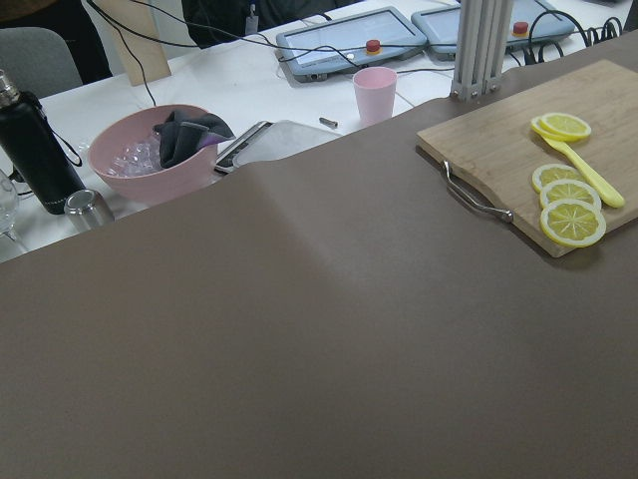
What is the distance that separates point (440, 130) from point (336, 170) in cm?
14.1

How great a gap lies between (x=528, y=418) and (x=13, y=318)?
0.496 meters

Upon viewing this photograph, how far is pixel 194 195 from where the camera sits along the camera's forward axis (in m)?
0.583

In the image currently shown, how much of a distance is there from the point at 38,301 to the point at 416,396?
1.308ft

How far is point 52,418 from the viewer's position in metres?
0.398

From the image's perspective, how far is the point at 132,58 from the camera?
100.5 cm

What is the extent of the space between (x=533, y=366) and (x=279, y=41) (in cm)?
93.0

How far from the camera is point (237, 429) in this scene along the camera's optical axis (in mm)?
373

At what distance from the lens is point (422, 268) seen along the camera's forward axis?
0.463 m

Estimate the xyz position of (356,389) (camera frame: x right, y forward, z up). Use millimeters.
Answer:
(30, 385, -122)

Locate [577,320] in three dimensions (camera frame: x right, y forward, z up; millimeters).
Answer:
(225, 404, -69)

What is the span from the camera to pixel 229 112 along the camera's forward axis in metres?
0.923

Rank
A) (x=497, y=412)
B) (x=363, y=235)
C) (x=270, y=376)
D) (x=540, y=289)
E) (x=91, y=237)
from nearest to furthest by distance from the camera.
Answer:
1. (x=497, y=412)
2. (x=270, y=376)
3. (x=540, y=289)
4. (x=363, y=235)
5. (x=91, y=237)

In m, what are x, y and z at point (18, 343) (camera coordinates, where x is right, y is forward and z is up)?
(-0.297, 0.456, -0.100)

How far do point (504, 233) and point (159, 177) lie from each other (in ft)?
1.461

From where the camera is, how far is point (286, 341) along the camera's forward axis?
42.4 centimetres

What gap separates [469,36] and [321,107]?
353 mm

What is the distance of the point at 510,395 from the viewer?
1.202ft

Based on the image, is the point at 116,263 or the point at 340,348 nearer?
the point at 340,348

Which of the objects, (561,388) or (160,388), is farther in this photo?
(160,388)

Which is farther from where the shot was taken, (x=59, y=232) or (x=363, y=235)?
(x=59, y=232)

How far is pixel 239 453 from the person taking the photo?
1.181 feet

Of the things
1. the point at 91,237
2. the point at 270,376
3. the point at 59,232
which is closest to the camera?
the point at 270,376
